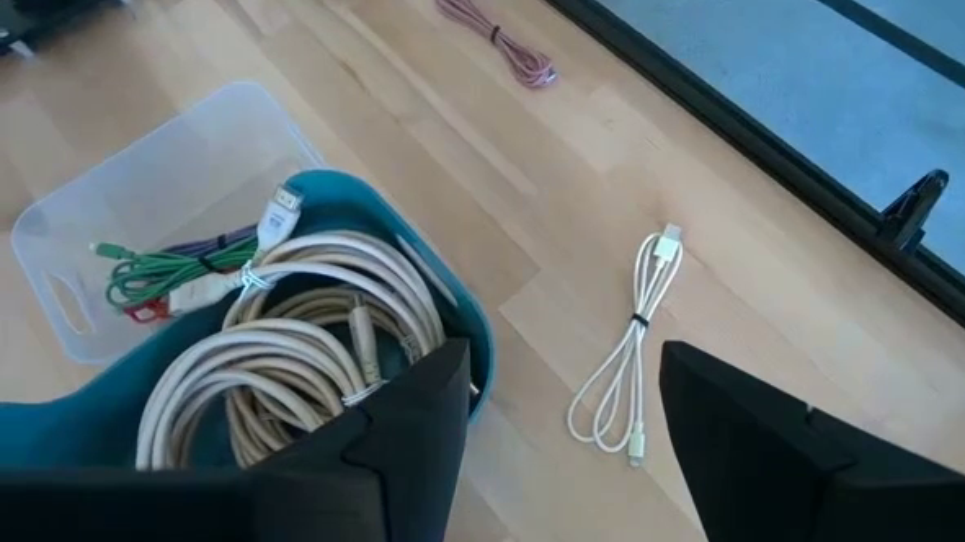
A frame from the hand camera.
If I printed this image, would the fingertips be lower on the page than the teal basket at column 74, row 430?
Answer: no
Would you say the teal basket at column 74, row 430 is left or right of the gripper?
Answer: left
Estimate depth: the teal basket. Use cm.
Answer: 32.2
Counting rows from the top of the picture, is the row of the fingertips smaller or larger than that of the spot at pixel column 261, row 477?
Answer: smaller
